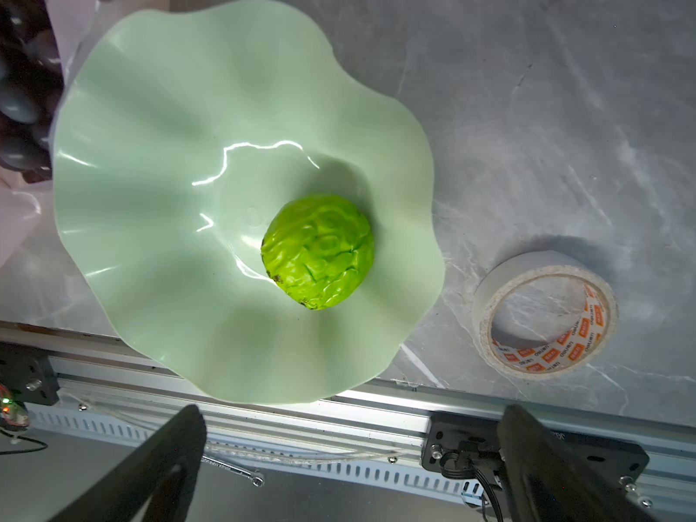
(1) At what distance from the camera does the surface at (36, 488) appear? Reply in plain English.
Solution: Roughly 0.437 metres.
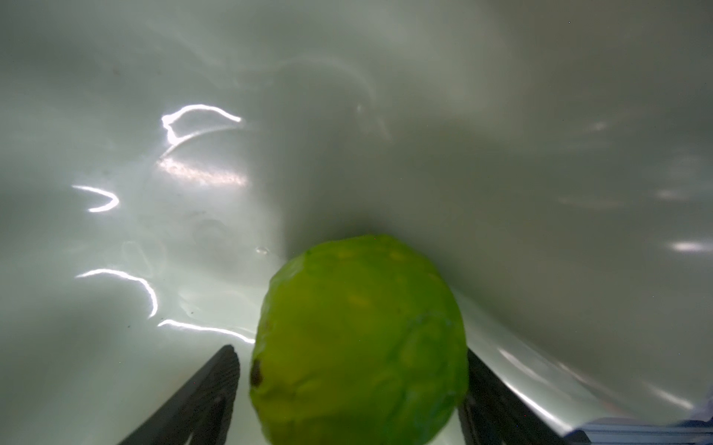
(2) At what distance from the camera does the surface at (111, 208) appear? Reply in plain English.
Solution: Roughly 0.082 metres.
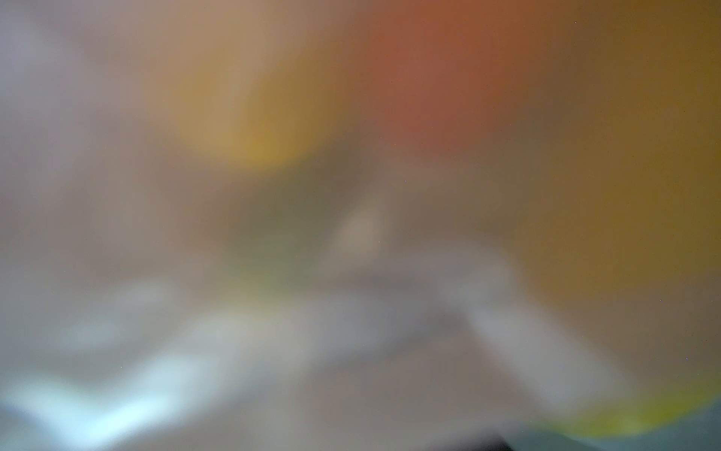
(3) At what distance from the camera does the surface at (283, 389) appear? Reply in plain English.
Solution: Roughly 0.074 metres.
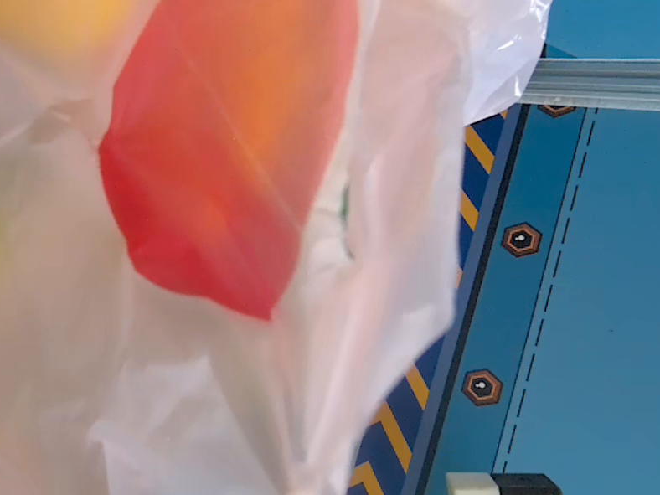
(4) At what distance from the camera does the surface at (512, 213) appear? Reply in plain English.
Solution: Roughly 0.943 metres.
